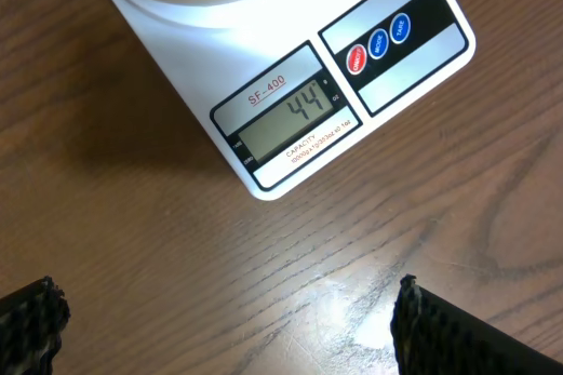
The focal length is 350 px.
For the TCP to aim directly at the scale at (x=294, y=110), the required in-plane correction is 3.5 cm right and 2.2 cm up.
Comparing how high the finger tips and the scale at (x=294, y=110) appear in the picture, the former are lower.
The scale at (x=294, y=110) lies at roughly 19.3 cm from the camera.
